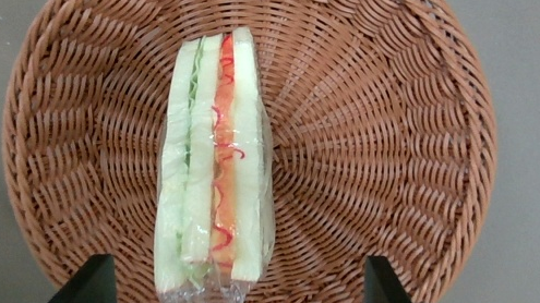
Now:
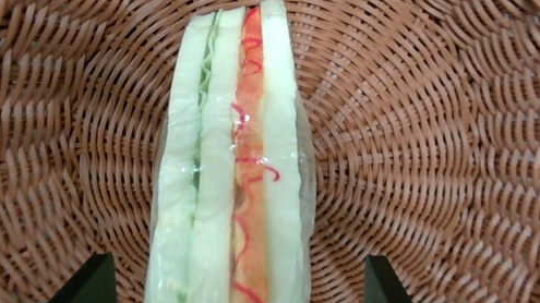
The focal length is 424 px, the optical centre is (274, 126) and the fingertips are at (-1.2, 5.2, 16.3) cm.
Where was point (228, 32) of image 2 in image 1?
[210, 53]
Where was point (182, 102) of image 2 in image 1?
[177, 107]
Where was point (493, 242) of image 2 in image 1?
[421, 207]
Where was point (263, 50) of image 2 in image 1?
[234, 67]
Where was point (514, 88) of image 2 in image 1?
[426, 88]
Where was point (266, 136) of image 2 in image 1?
[236, 128]
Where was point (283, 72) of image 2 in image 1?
[248, 83]
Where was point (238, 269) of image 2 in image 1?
[216, 217]
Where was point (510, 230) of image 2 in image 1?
[431, 196]
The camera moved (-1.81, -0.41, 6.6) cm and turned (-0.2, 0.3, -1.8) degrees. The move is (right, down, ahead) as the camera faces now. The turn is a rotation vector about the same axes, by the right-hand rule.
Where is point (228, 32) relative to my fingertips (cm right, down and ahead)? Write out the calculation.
Same point in image 1: (210, 53)
Lens distortion: small
Corrected for the turn = (210, 53) rotated by (0.2, -0.3, 1.8) degrees = (210, 49)
Shift in x = 210 − 228 = -18 px
Pixels from centre = 210 − 274 = -64 px
Depth = (focal length × move right − pixels from centre × move ahead) ÷ shift = (424 × (-1.81) − (-64) × 6.6) ÷ (-18) = (-767.44 − (-422.4)) ÷ (-18) = -345.04 ÷ (-18) = 19.2 cm
Right of the camera = (x − centre x) × depth ÷ focal length = (228 − 274) × 19.2 ÷ 424 = -2.1 cm
Down from the camera = (y − centre y) × depth ÷ focal length = (32 − 126) × 19.2 ÷ 424 = -4.3 cm
From the fingertips = (right, down, depth) − fingertips = (-2.1, -4.3, 19.2) − (-1.2, 5.2, 16.3) = (-0.9, -9.5, 2.9) cm
Between the fingers? no
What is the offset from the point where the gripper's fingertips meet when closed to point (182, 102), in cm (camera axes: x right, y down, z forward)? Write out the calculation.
Same point in image 1: (177, 107)
Lens distortion: small
Corrected for the turn = (177, 107) rotated by (0.2, -0.3, 1.8) degrees = (175, 102)
Shift in x = 175 − 182 = -7 px, too small to triangulate
Depth ≈ 16.5 cm
Right of the camera = (x − centre x) × depth ÷ focal length = (182 − 274) × 16.5 ÷ 424 = -3.6 cm
Down from the camera = (y − centre y) × depth ÷ focal length = (102 − 126) × 16.5 ÷ 424 = -0.9 cm
From the fingertips = (right, down, depth) − fingertips = (-3.6, -0.9, 16.5) − (-1.2, 5.2, 16.3) = (-2.4, -6.1, 0.2) cm
Between the fingers? no
